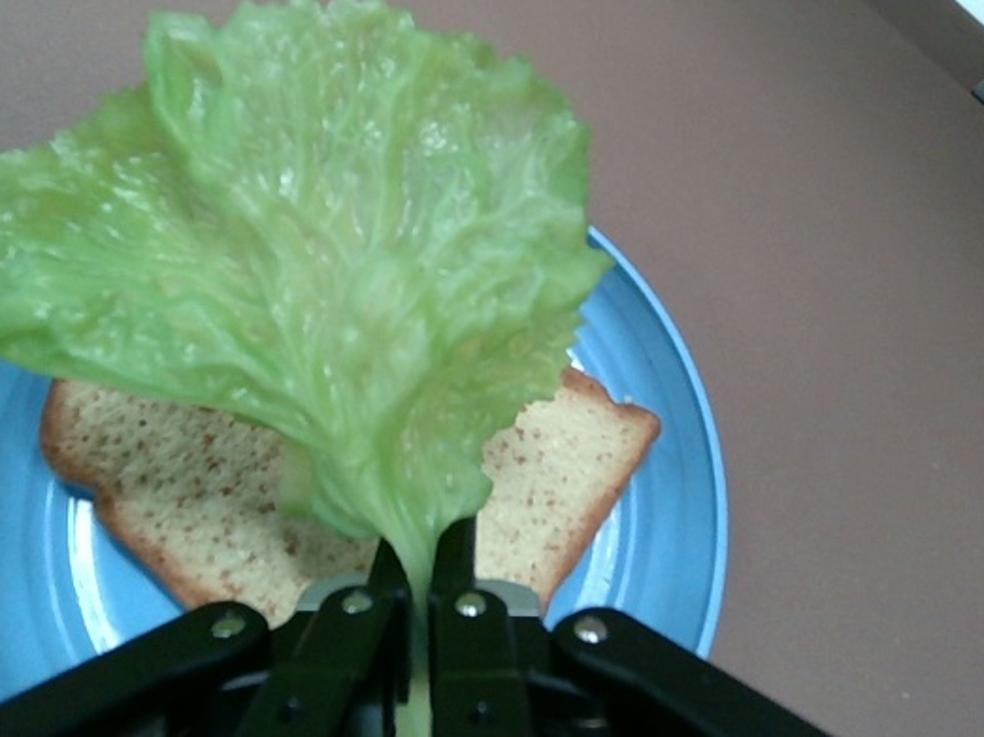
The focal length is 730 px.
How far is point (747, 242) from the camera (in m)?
0.273
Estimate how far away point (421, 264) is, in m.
0.132
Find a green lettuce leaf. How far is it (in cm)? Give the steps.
Pixel: (317, 232)
Opposite edges: (92, 117), (560, 368)
Size in pixels = √((560 - 92)² + (368 - 117)²) = 531 px
True size ≈ 10.3 cm
Distance = focal length · true size / size in pixels = 730 · 10.3 / 531 = 14.2 cm
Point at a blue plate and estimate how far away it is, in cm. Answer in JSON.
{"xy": [29, 587], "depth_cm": 16.8}
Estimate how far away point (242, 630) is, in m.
0.110
